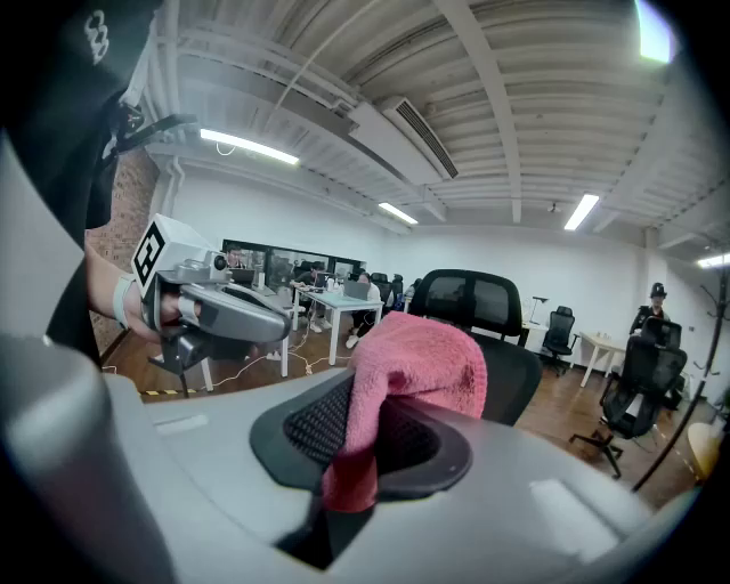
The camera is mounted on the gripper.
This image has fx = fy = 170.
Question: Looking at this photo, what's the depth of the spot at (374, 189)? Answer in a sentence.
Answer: The spot at (374, 189) appears at a camera distance of 3.43 meters.

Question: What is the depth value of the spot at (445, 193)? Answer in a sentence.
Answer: From the viewpoint of this photo, the spot at (445, 193) is 3.02 meters away.

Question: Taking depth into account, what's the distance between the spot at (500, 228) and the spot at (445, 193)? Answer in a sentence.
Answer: A string stretched from the spot at (500, 228) to the spot at (445, 193) would measure 1.40 meters.

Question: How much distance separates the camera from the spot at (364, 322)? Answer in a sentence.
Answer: The estimated depth of the spot at (364, 322) from the camera is 2.51 meters.

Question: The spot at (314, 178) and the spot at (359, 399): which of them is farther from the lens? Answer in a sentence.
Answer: When the spot at (314, 178) and the spot at (359, 399) are compared by camera distance, the farther is the spot at (314, 178).

